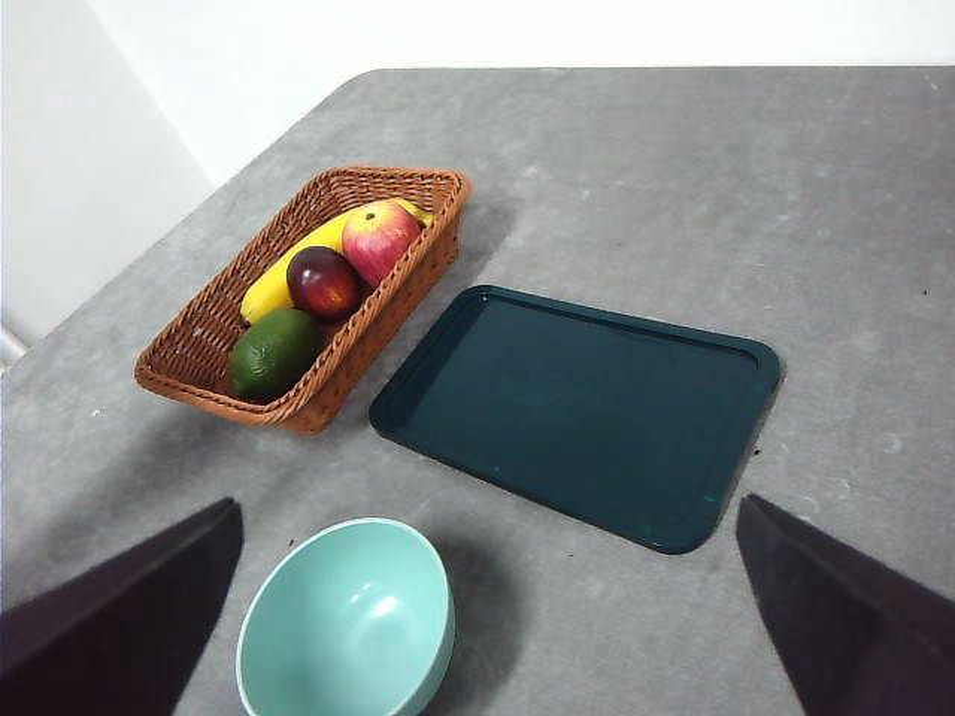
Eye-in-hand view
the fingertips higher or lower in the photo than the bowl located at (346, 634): Higher.
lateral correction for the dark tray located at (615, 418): Right.
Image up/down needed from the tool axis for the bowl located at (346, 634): Down.
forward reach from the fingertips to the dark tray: 30.5 centimetres.
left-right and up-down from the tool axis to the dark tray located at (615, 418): 8.5 centimetres right, then 13.2 centimetres down.
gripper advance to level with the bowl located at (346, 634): 21.2 centimetres.
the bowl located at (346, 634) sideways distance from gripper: 8.6 centimetres left.
